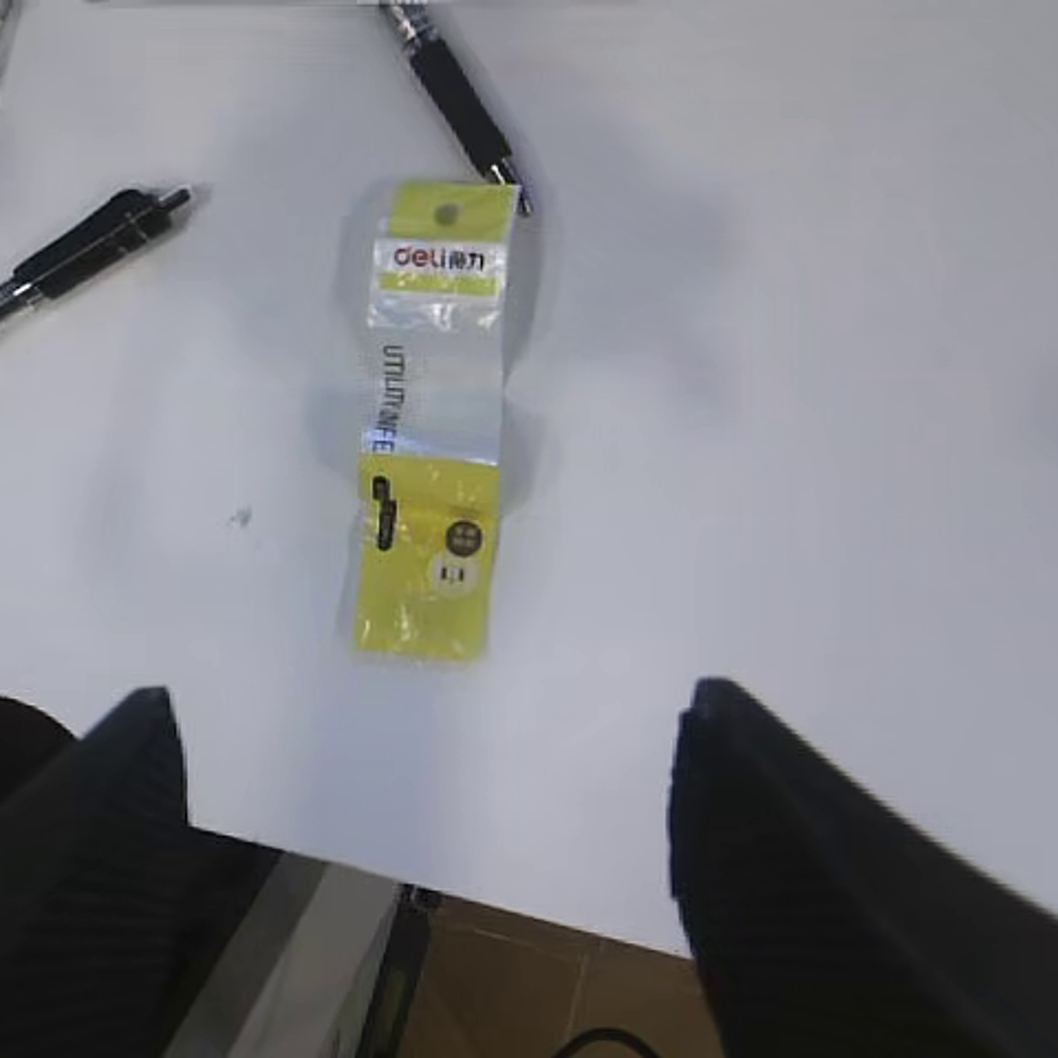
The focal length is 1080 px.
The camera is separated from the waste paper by 0.301m.
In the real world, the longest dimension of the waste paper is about 0.139m.
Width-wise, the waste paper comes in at 0.036m.
